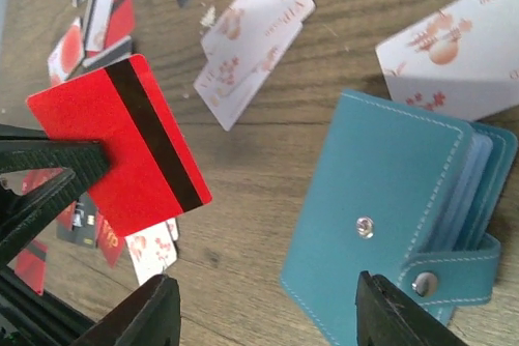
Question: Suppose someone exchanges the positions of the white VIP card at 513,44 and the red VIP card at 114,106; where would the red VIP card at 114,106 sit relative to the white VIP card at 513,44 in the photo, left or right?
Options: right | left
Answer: right

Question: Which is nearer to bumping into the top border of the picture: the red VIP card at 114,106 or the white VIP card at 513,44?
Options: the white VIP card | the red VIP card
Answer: the white VIP card

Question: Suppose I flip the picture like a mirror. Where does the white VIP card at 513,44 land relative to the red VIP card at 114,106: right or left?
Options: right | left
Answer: left

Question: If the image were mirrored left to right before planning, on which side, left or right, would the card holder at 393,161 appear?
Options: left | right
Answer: left

